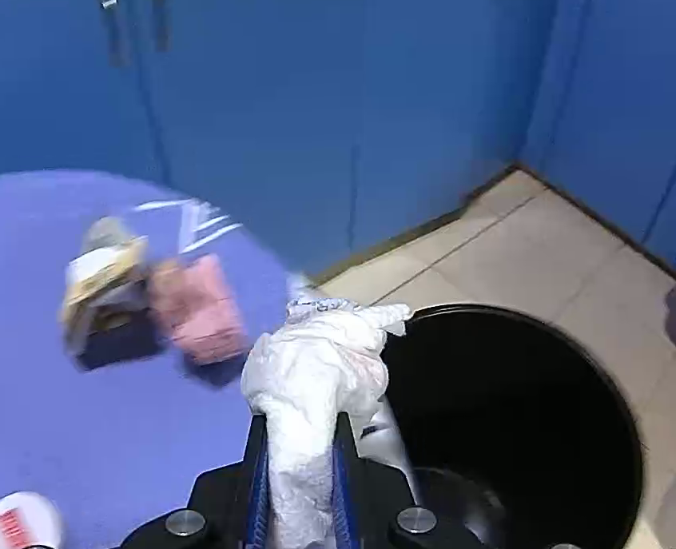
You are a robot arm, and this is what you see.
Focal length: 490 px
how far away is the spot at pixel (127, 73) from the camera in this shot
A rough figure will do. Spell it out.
Fifty-two centimetres

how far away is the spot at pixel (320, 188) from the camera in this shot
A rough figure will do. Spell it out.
Ninety centimetres

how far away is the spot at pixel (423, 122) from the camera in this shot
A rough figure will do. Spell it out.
Ninety-eight centimetres

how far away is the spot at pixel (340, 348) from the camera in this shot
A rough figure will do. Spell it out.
Twelve centimetres

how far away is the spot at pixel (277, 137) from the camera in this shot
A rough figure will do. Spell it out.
Seventy-six centimetres

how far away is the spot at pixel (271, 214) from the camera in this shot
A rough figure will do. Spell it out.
Eighty-six centimetres

